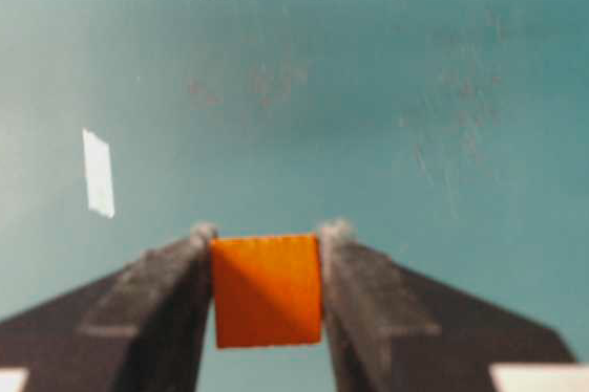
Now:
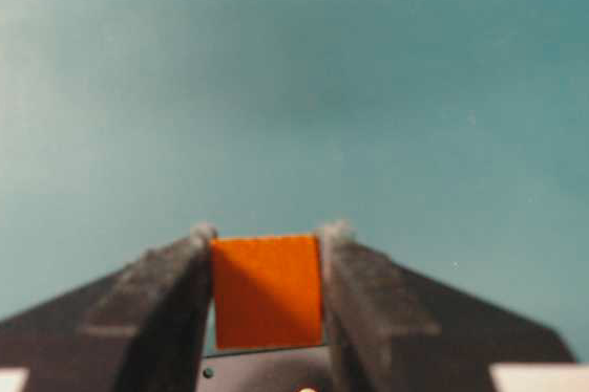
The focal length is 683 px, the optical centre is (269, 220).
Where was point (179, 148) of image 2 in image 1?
out of view
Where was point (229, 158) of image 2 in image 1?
out of view
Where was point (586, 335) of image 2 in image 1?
out of view
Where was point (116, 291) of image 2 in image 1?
on the gripper
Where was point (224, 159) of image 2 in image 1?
out of view
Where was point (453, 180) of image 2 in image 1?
out of view
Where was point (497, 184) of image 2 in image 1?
out of view
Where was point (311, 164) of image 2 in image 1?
out of view
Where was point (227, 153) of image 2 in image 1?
out of view
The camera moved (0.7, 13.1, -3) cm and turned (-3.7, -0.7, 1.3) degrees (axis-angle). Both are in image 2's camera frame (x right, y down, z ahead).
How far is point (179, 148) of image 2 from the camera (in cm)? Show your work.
In image 1: out of view, so can't triangulate
Depth by eye: about 34.4 cm
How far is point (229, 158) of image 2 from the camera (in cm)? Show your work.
In image 1: out of view, so can't triangulate
Depth by eye: about 34.2 cm
